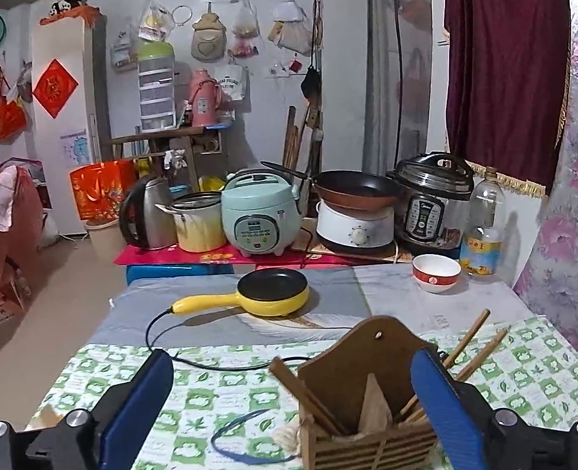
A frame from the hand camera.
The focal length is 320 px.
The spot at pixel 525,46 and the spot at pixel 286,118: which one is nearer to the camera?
spot at pixel 525,46
